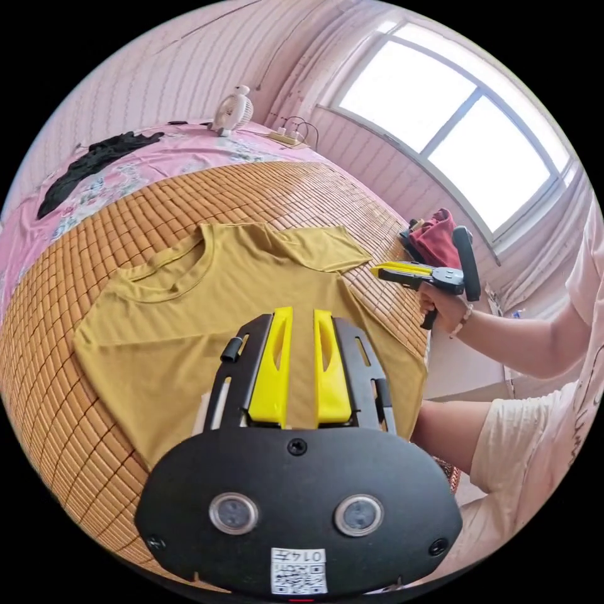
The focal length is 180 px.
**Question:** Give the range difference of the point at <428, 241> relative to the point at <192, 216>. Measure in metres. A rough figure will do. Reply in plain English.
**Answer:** The camera's distance to the point at <428, 241> is greater than its distance to the point at <192, 216> by 0.28 meters.

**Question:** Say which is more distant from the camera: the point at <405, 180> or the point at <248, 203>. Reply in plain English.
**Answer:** As for the point at <405, 180> and the point at <248, 203>, the farther away is the point at <405, 180>.

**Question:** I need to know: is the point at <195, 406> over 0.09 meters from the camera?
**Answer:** Yes

